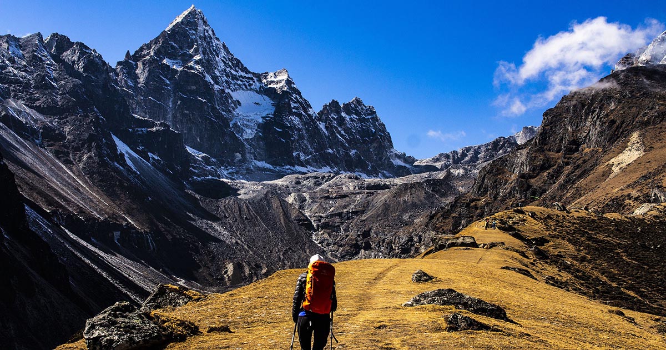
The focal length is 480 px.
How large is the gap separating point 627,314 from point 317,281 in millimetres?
21783

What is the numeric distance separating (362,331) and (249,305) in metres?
6.79

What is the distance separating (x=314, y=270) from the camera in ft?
43.6

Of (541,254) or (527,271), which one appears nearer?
(527,271)

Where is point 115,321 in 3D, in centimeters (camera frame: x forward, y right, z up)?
(1461, -667, -449)

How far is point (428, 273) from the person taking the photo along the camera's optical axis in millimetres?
29609

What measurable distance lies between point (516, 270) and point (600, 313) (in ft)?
39.4

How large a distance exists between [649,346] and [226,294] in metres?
17.9

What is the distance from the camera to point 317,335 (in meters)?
13.0

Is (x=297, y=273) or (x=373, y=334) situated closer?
(x=373, y=334)

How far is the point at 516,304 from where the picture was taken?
22.2 metres

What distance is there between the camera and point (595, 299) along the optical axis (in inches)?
1334

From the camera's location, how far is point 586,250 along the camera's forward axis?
159 ft

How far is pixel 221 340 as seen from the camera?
15.8 m

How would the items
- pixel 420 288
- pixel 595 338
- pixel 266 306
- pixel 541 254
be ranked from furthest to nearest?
pixel 541 254 > pixel 420 288 > pixel 266 306 > pixel 595 338

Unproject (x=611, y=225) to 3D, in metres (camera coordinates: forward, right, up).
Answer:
(57.06, 33.38, -6.09)

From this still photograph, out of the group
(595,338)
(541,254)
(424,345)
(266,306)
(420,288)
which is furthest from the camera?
(541,254)

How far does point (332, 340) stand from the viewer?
15219 millimetres

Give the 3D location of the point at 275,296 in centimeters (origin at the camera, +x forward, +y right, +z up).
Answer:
(2297, -280, -585)

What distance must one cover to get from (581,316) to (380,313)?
9.56 m

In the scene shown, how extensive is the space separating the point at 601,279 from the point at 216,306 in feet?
116

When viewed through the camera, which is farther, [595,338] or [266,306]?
[266,306]

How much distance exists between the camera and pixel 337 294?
24453 millimetres
